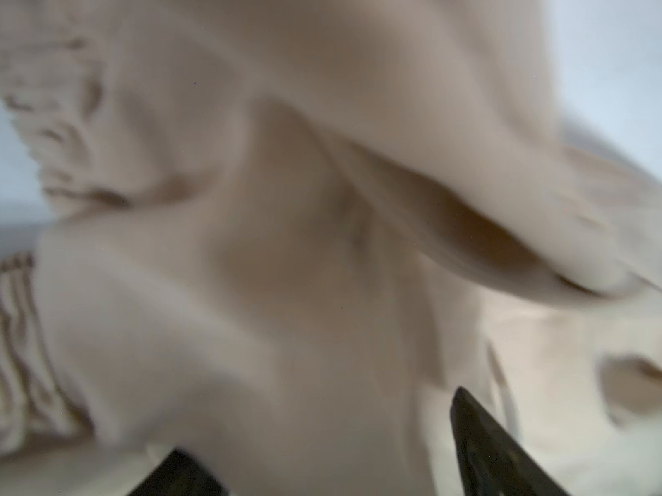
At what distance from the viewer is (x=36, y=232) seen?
0.262 ft

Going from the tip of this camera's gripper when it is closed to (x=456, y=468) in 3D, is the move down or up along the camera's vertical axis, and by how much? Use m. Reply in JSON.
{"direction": "down", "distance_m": 0.050}

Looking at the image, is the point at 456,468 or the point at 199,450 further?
the point at 456,468

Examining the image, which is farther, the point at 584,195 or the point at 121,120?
the point at 584,195

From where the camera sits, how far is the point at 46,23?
7.2 centimetres

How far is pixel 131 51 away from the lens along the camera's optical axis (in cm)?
7.9

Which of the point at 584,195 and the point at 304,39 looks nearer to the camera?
the point at 304,39

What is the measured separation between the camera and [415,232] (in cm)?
11.6

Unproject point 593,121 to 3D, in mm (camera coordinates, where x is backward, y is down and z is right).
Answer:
(-142, -64, 142)

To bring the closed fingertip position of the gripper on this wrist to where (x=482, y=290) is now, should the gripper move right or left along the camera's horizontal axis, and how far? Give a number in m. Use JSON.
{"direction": "right", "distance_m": 0.070}

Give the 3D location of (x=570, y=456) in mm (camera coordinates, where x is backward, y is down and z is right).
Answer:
(-157, 113, 140)

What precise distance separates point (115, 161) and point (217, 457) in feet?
0.269

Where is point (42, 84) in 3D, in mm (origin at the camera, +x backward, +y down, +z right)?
(-74, -39, -73)

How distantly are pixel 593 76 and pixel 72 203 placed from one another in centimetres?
22.7

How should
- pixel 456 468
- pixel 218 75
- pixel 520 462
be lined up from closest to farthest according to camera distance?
pixel 520 462 < pixel 218 75 < pixel 456 468

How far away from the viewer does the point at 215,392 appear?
0.296 feet

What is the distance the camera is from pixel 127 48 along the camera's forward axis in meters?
0.079

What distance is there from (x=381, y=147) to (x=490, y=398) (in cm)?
12.7

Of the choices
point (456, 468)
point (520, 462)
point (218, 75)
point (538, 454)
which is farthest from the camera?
point (538, 454)

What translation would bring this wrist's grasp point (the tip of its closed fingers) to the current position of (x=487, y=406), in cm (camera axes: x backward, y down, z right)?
(-4.1, 2.4, 7.4)

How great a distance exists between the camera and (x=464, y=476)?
3.31 inches

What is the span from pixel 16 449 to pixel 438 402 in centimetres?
14.3

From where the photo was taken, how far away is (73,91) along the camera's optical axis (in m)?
0.076

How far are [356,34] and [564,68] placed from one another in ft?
0.371

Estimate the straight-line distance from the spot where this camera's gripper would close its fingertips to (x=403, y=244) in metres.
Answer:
0.062

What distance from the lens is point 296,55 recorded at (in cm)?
9.1
